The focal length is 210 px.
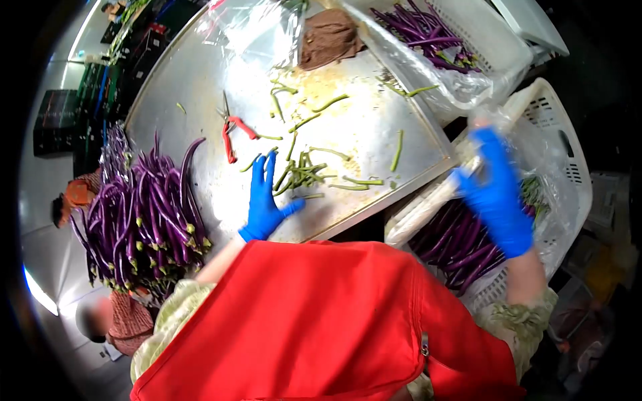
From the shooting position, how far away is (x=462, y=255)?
52.0 cm

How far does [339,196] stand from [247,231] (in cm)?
20.6

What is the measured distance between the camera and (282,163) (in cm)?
46.7

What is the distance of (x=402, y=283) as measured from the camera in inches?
8.00

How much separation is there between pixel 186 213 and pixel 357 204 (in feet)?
1.713

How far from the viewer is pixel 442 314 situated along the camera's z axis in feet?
0.580

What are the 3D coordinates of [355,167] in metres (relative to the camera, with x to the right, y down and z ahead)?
(0.052, -0.070, 0.429)

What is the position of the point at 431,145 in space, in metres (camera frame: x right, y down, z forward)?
(0.212, -0.115, 0.382)

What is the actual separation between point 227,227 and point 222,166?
17.8 cm

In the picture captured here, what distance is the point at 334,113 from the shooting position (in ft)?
1.392

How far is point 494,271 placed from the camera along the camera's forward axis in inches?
17.34

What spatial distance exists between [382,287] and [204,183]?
1.930 feet

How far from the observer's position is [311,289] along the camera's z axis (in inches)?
6.11

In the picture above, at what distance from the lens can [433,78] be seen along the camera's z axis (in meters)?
0.350

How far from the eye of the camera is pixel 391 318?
0.161 metres

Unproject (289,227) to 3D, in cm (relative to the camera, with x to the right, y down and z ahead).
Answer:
(-9.8, 6.5, 48.4)

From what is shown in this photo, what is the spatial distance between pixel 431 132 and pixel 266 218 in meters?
0.375
